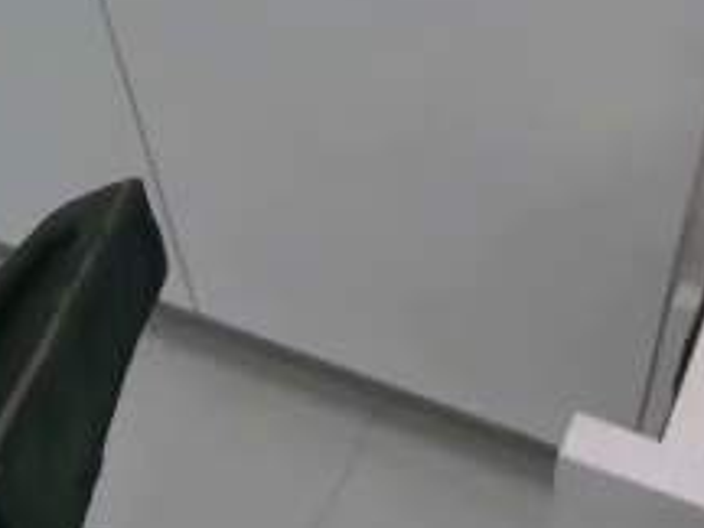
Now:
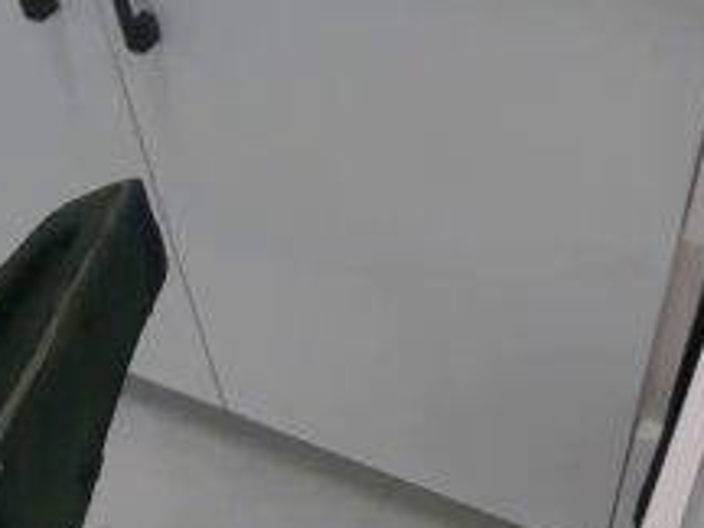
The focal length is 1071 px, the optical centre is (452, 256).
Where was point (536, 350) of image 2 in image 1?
[554, 196]
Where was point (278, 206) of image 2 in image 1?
[246, 22]
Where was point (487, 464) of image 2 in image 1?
[495, 364]
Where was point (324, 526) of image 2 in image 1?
[309, 455]
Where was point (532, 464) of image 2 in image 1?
[549, 359]
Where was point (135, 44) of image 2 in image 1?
out of view
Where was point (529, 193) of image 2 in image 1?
out of view
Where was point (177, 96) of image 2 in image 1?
out of view
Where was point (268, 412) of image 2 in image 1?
[245, 315]
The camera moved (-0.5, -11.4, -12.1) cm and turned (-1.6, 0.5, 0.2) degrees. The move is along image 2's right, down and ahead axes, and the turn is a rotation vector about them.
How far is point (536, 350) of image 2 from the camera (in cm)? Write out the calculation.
In image 1: (554, 196)
Lens distortion: small
With the camera's turn undone = (554, 196) rotated by (1.6, -0.5, -0.2) degrees = (545, 166)
Parallax in y = 166 − 350 = -184 px
Pixels from centre = 166 − 256 = -90 px
Depth = (focal length × move down − pixels from centre × move ahead) / parallax = (1071 × (-11.4) − (-90) × (-12.1)) / (-184) = (-12209.4 − 1089) / (-184) = -13298.4 / (-184) = 72.3 cm
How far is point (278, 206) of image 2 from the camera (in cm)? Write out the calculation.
In image 1: (246, 22)
Lens distortion: small
With the camera's turn undone = (246, 22) rotated by (1.6, -0.5, -0.2) degrees = (234, -9)
Parallax in y = -9 − 206 = -215 px
Pixels from centre = -9 − 256 = -265 px
Depth = (focal length × move down − pixels from centre × move ahead) / parallax = (1071 × (-11.4) − (-265) × (-12.1)) / (-215) = (-12209.4 − 3206.5) / (-215) = -15415.9 / (-215) = 71.7 cm
